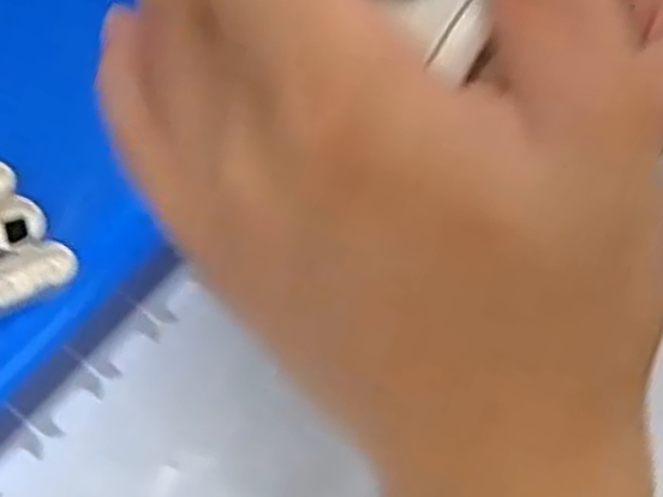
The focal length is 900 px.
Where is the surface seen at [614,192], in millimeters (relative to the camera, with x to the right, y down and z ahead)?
(45, -8, 151)

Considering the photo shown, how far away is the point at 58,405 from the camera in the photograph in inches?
10.67

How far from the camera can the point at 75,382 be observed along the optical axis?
0.275 metres

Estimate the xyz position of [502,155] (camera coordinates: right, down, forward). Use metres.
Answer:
(0.025, -0.014, 0.141)

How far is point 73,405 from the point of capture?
27.1cm

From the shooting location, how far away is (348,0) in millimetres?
137

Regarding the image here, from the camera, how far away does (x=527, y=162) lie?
14.3cm

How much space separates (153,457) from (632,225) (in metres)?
0.168

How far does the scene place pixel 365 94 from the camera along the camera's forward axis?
13.5 cm

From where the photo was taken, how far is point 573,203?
146 mm

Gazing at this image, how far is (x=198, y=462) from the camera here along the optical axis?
26.8cm

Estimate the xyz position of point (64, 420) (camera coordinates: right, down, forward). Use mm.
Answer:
(-83, 54, 269)

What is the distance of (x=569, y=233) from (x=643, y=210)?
0.018 meters

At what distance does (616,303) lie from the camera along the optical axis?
149 millimetres
